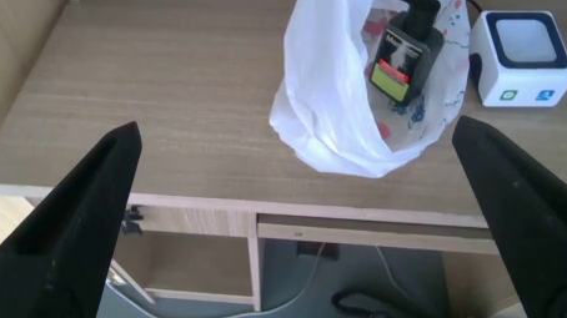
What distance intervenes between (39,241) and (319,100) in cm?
33.1

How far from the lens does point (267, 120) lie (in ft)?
1.58

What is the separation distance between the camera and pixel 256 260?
684mm

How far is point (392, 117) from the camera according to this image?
495 millimetres

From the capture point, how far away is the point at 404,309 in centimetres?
105.0

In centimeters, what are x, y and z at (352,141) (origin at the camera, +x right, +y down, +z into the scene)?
(6.1, -1.5, 37.3)

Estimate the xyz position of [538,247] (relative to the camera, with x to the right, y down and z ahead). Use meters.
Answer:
(0.055, 0.019, 0.092)

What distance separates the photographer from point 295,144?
427mm

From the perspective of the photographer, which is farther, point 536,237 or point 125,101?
point 125,101

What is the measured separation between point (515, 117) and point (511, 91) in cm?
3.8

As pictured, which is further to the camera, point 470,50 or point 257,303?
point 257,303

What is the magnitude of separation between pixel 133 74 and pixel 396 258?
2.863ft

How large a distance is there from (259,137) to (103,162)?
36.8cm

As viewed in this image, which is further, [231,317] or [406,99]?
[231,317]

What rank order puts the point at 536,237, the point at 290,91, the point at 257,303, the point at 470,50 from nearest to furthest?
the point at 536,237
the point at 290,91
the point at 470,50
the point at 257,303

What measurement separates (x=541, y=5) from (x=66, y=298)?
75.4 centimetres

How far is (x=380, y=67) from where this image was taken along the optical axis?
49.5 cm

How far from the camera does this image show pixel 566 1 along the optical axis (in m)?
0.65

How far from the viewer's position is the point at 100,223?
9.4 cm

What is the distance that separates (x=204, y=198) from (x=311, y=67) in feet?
0.56

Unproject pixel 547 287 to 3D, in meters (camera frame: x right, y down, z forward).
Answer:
(0.055, 0.027, 0.090)

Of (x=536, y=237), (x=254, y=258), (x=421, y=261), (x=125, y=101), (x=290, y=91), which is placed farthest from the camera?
(x=421, y=261)

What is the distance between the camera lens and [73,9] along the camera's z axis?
574mm
